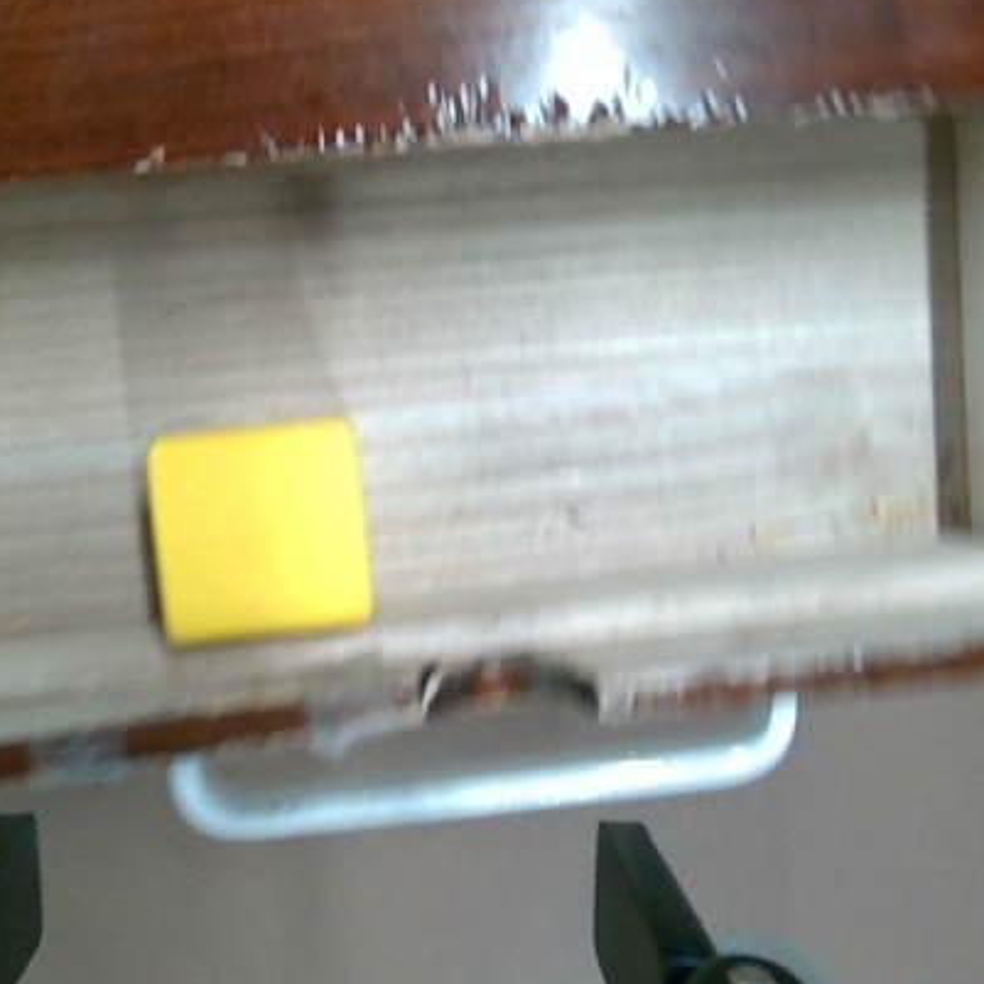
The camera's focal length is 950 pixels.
Prompt: To wedge a folded napkin into the gap between the yellow block near (253, 509) and the handle near (636, 766), which side of the yellow block near (253, 509) should it go against, from the camera's view: left or right?
Response: right

Prompt: Suppose the robot is aiming for the handle near (636, 766) but is positioned above the yellow block near (253, 509) by mistake. To fix this, should it move left or right?
Response: right

Prompt: With y growing downward, would a filter keeping objects whose y is greater than the y of the yellow block near (253, 509) keep the handle near (636, 766)?
Response: yes

